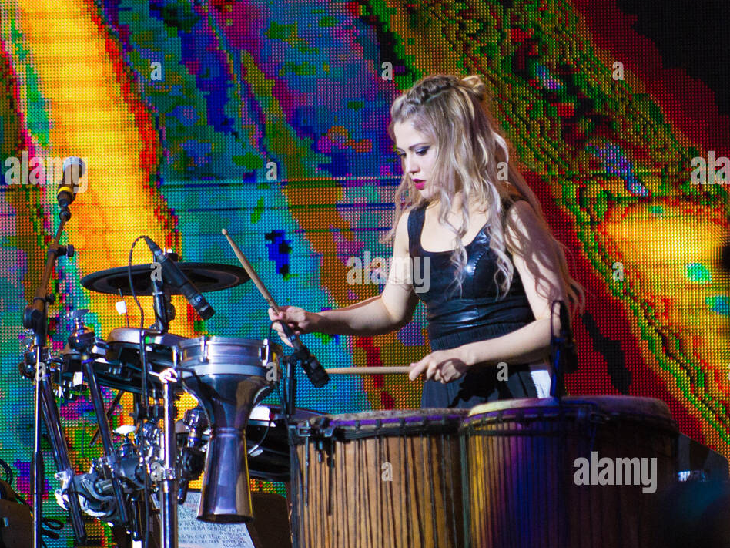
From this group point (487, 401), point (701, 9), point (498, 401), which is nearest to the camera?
point (498, 401)

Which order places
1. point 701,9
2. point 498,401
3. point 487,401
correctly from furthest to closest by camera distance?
point 701,9 > point 487,401 > point 498,401

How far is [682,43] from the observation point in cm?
434

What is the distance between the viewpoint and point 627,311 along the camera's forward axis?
4250 millimetres

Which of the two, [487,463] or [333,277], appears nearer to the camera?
[487,463]

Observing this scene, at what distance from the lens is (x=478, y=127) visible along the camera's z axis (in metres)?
3.09

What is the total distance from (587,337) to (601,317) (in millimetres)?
95

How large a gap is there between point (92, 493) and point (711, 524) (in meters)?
2.39

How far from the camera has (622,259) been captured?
426 centimetres

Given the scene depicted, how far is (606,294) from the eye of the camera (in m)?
4.27

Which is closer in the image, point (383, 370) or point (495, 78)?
point (383, 370)

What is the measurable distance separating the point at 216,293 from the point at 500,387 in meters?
1.80

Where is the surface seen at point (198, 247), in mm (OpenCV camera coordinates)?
(-672, -108, 4408)

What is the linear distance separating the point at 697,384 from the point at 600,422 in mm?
2031

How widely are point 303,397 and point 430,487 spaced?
1958mm

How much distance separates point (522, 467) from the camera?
2.32 meters

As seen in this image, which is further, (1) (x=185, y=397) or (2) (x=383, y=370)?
(1) (x=185, y=397)

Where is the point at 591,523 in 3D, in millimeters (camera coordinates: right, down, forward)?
(479, 529, 2282)

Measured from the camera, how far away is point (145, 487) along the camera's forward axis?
2958 millimetres

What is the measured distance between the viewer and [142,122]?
448 centimetres

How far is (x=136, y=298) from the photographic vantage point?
3.15m

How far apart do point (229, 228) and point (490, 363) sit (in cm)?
183

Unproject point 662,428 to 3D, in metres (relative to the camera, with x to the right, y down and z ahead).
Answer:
(0.66, 0.34, 2.40)
